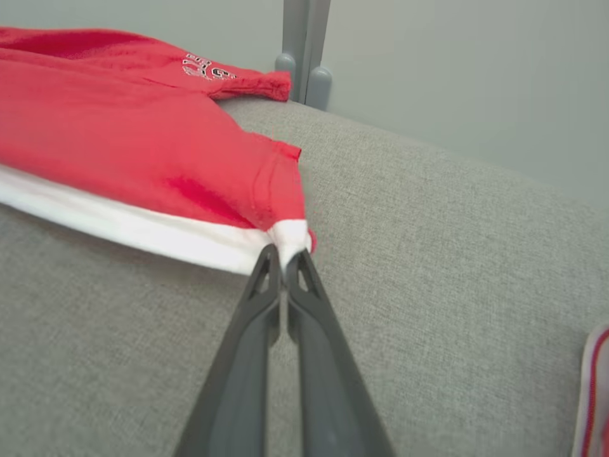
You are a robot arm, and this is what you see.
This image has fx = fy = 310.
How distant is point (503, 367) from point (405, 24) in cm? 44.9 cm
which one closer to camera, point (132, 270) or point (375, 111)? Point (132, 270), by the look of it.
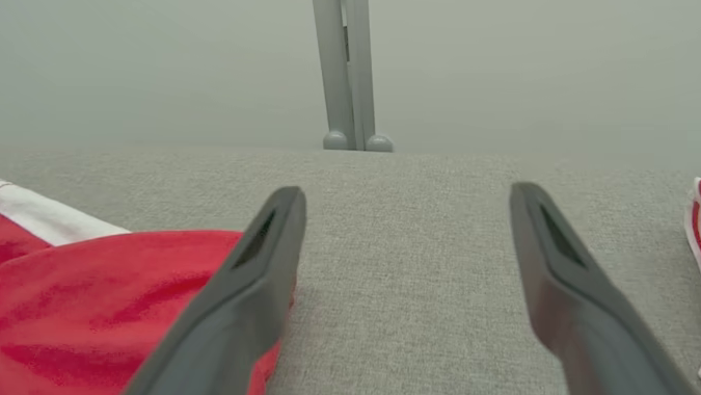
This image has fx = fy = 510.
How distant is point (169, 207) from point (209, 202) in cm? 2.9 cm
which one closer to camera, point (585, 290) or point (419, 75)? Point (585, 290), by the look of it.
